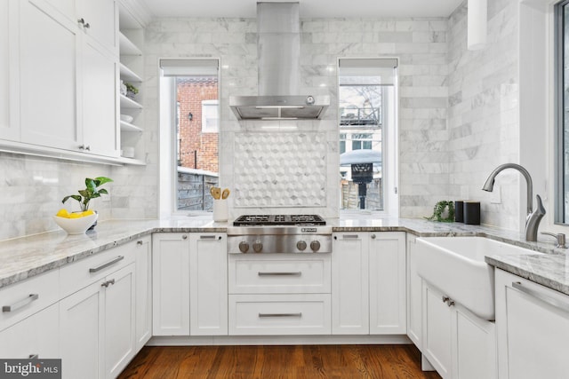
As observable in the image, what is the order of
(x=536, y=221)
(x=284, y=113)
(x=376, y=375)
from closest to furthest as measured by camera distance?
(x=536, y=221) → (x=376, y=375) → (x=284, y=113)

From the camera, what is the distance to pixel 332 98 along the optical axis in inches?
124

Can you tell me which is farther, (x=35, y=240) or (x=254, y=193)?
(x=254, y=193)

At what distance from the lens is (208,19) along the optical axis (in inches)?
124

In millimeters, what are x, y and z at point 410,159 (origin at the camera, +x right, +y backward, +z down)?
(1194, -3189, -287)

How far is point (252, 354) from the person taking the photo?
249 cm

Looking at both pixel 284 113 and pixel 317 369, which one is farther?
pixel 284 113

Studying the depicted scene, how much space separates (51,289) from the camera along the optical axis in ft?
4.56

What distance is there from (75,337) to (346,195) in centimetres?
250

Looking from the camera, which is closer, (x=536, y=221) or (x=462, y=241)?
(x=536, y=221)

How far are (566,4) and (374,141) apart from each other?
1.70 meters

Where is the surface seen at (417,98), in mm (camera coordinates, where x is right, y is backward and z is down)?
(1260, -3186, -860)

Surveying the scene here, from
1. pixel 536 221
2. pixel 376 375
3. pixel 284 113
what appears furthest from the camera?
pixel 284 113

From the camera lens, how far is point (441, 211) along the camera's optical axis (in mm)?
2822

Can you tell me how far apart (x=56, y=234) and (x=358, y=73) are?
9.19 ft

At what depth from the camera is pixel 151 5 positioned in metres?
2.94

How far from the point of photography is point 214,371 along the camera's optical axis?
227 cm

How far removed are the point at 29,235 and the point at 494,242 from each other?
113 inches

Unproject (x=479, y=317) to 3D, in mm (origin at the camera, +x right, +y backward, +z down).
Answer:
(901, -1552, 591)

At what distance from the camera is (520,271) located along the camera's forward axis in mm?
1261

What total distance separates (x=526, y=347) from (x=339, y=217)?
201 centimetres

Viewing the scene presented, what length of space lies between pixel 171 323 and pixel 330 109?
2.27m

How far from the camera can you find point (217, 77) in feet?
11.0
